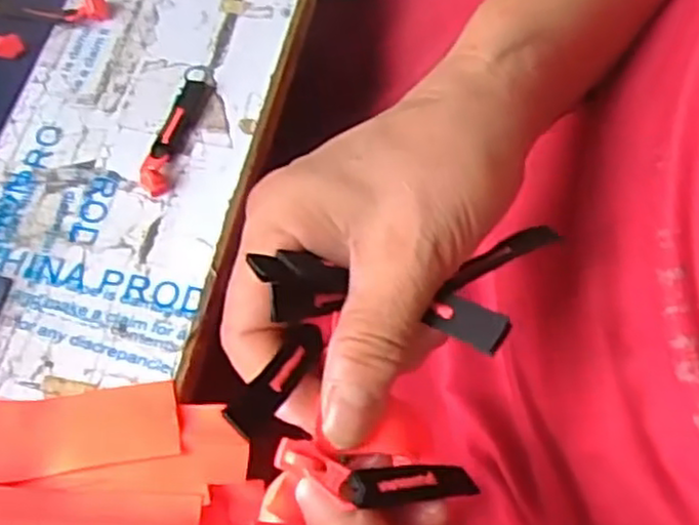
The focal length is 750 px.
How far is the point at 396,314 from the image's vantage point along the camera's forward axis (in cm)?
22.1

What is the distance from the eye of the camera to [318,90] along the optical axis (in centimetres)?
46.2

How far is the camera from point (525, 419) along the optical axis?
1.017ft

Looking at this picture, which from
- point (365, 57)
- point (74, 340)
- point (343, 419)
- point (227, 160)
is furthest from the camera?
point (365, 57)

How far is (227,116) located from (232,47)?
4.2 centimetres

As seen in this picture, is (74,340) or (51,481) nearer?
(51,481)

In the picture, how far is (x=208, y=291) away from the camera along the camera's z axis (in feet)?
1.115

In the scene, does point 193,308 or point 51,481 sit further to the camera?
point 193,308

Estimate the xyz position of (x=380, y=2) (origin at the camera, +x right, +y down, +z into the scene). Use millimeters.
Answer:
(20, -163, 470)

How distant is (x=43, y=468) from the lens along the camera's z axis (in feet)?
0.992

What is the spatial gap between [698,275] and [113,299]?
240mm

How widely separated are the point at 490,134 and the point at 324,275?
2.62 inches

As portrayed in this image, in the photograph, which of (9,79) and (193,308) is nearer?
(193,308)

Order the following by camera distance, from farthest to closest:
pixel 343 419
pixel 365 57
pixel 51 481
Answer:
pixel 365 57
pixel 51 481
pixel 343 419

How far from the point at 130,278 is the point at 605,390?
0.209 m

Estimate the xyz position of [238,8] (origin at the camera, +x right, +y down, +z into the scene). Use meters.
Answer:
(-0.060, -0.137, 0.406)

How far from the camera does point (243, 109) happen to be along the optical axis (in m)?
0.380

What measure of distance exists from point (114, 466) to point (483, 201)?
0.186 metres

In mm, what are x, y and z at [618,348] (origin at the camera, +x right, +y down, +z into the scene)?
(96, 31, 267)

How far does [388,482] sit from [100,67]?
27.8 centimetres

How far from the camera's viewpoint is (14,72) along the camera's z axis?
1.278ft

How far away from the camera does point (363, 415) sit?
0.725 feet

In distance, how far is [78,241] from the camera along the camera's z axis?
1.153ft
